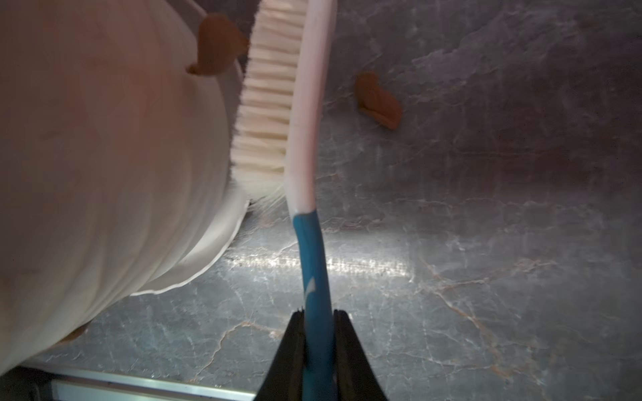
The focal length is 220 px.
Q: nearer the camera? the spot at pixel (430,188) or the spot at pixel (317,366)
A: the spot at pixel (317,366)
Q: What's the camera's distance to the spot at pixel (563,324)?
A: ~0.158 m
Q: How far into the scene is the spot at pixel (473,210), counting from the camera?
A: ~0.157 m
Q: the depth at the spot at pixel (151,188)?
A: ~0.089 m
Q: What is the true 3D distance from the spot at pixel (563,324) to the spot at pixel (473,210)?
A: ~0.099 m
